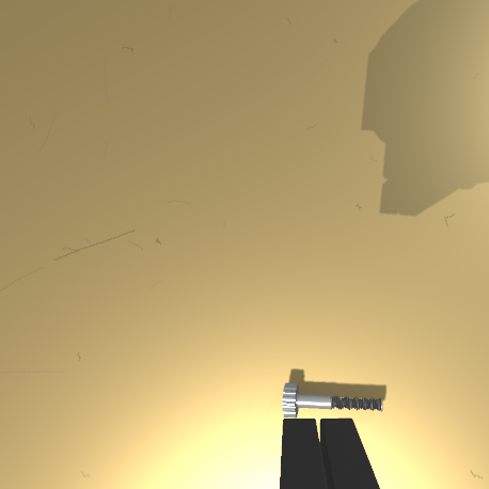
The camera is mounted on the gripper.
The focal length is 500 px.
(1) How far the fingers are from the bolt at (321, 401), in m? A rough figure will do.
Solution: 0.11 metres.
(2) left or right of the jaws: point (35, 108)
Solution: Left.
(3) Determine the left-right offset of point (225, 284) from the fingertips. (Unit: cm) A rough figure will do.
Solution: Left: 3 centimetres.
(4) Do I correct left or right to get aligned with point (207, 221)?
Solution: Left.
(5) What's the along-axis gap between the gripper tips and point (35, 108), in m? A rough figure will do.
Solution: 0.19 metres.
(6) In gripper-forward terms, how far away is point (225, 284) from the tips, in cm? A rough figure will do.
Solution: 14 centimetres.
